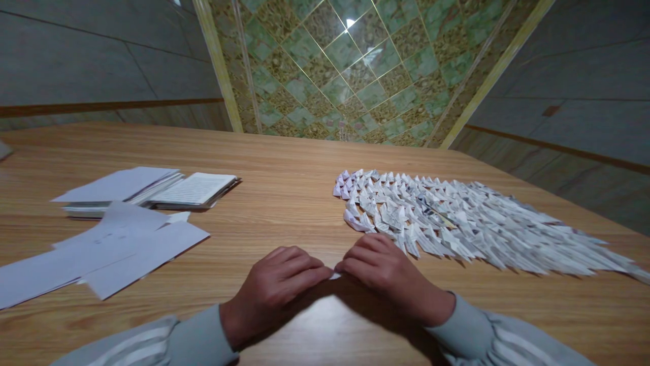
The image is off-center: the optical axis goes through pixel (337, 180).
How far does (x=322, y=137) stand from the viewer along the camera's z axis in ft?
7.698

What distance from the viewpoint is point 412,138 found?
2.342m

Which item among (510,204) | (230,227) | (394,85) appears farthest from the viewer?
(394,85)

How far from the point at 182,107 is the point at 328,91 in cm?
149.2

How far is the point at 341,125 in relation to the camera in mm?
2192

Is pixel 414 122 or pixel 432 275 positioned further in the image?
pixel 414 122

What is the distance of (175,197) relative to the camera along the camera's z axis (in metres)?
0.355

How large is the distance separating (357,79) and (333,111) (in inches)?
19.51

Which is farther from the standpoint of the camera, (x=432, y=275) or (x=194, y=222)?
(x=194, y=222)

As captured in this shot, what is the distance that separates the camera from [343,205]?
44.0cm

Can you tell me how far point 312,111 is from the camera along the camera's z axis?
2017 millimetres

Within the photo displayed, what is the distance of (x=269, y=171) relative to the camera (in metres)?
0.563

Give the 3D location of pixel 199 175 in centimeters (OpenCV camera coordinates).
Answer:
(-38.6, -2.0, 44.7)

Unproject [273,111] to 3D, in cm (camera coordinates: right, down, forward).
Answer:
(-83.9, -120.3, 208.5)

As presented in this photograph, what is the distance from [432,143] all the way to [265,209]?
107.66 inches

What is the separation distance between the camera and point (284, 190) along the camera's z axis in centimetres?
47.4

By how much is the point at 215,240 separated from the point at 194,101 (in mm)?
2034

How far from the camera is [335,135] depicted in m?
2.311

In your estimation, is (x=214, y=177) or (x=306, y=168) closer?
(x=214, y=177)

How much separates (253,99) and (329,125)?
973mm

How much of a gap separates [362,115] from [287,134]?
3.535 ft

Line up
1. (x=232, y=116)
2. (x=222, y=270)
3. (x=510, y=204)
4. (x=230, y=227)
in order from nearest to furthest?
(x=222, y=270)
(x=230, y=227)
(x=510, y=204)
(x=232, y=116)

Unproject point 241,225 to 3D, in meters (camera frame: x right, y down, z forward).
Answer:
(-0.203, 0.126, 0.339)
